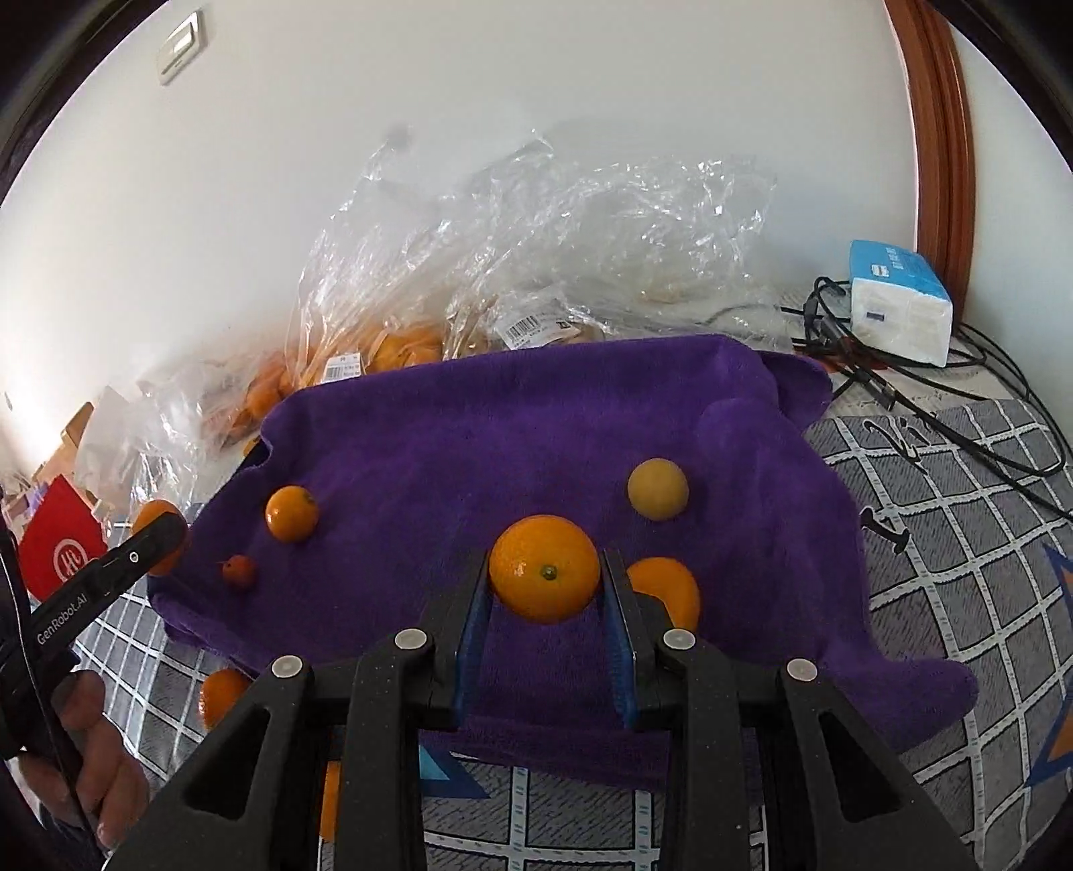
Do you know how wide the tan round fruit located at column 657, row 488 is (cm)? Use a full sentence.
For the tan round fruit located at column 657, row 488, the width is 2.5 cm.

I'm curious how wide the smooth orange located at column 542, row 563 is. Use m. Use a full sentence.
A gripper closing on the smooth orange located at column 542, row 563 needs an opening of about 0.028 m.

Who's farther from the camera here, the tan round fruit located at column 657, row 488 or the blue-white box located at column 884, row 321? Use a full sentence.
For the tan round fruit located at column 657, row 488 versus the blue-white box located at column 884, row 321, the deeper object is the blue-white box.

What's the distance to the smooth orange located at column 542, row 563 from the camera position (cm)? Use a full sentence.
From the lens, the smooth orange located at column 542, row 563 is about 9.9 cm away.

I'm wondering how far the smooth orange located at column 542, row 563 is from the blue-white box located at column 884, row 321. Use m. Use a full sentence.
Going straight from the blue-white box located at column 884, row 321 to the smooth orange located at column 542, row 563 covers 0.304 m.

